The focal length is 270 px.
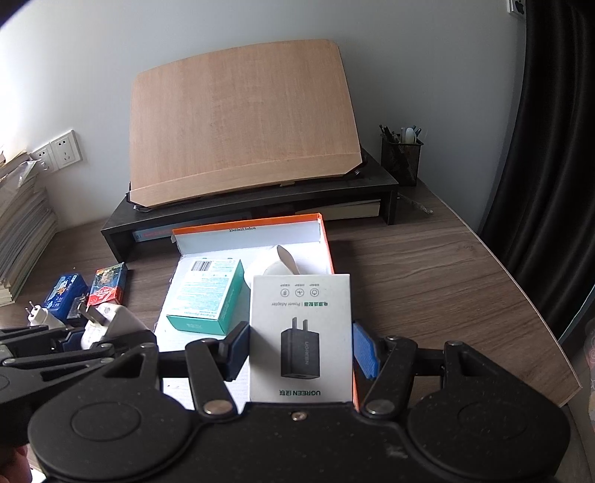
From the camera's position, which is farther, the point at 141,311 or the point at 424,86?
the point at 424,86

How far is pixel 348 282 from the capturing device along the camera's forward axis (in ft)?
0.471

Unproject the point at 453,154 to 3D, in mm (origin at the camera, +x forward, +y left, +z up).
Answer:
(595, -399, 271)

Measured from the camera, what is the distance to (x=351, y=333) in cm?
13.3

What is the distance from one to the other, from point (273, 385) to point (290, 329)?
2.9cm

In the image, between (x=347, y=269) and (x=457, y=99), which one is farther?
(x=457, y=99)

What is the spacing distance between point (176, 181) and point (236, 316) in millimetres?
231

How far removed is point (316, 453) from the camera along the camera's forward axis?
4.4 cm

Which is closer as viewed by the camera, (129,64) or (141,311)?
(141,311)

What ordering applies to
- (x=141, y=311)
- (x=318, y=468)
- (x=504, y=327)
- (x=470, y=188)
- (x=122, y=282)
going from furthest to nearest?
(x=470, y=188)
(x=122, y=282)
(x=141, y=311)
(x=504, y=327)
(x=318, y=468)

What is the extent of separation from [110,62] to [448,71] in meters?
0.736

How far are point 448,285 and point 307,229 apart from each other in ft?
0.702

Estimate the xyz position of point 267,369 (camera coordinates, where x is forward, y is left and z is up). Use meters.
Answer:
(0.128, 0.015, -0.053)

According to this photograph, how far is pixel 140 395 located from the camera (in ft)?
0.177

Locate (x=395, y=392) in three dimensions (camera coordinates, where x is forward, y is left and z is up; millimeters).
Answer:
(61, -25, -33)

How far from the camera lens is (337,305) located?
0.456ft

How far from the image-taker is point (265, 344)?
0.437 feet

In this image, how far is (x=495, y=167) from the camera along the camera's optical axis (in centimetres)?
62.2

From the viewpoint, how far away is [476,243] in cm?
39.0

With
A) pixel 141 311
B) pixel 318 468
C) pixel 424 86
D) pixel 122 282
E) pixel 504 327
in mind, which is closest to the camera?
pixel 318 468

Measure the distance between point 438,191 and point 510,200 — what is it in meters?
0.225

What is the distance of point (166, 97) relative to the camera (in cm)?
38.2

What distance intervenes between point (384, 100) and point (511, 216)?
49.0 cm
